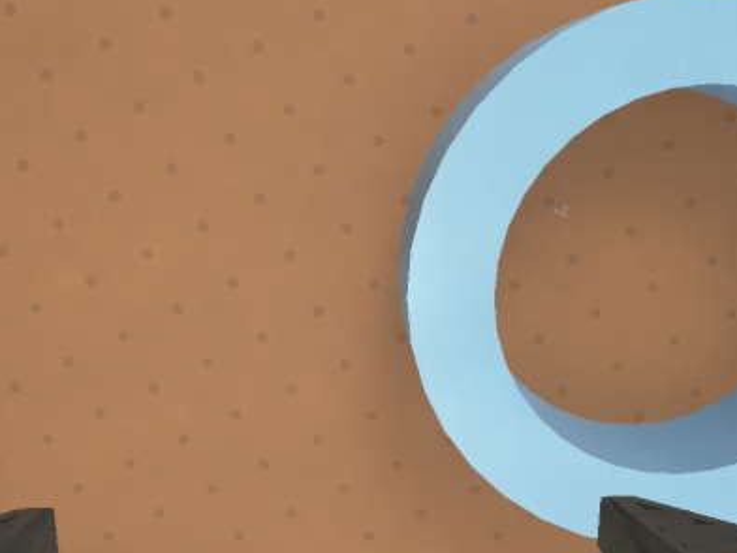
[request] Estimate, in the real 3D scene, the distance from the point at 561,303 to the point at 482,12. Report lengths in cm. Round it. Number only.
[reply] 6
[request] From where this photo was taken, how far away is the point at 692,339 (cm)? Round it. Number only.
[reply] 17
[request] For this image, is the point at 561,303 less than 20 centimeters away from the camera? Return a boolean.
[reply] True
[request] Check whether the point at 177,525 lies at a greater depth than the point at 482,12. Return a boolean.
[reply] True
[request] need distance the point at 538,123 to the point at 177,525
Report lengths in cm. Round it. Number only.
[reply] 12
